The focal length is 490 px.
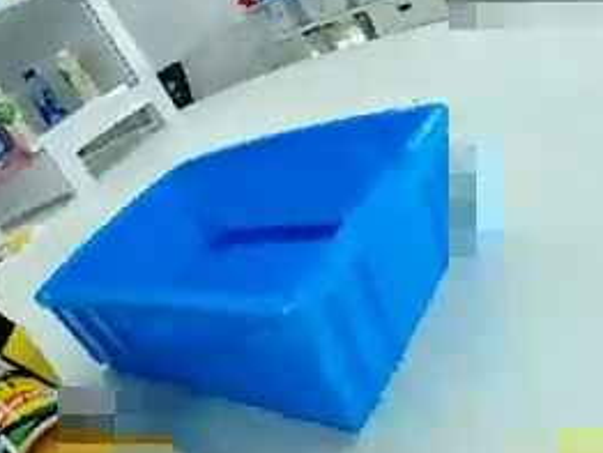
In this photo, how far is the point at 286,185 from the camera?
339 mm

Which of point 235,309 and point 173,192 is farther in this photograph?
point 173,192

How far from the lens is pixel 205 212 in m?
0.39

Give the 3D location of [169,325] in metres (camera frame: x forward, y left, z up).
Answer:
(0.203, 0.058, -0.042)

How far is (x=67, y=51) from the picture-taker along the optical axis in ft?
3.68

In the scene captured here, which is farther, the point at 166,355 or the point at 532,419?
the point at 166,355

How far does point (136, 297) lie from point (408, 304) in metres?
0.12

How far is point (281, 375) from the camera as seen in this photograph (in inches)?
7.14

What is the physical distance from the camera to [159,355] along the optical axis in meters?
0.24

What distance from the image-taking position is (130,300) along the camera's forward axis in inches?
7.93

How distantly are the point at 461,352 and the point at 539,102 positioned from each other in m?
0.32

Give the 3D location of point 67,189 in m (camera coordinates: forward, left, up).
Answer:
(1.040, 0.530, 0.109)

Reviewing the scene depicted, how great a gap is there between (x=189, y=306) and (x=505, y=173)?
24.6cm

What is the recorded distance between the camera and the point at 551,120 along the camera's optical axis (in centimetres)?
37.0

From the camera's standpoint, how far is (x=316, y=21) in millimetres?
2477

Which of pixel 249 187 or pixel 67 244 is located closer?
pixel 249 187

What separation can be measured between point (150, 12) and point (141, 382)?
278.8 cm
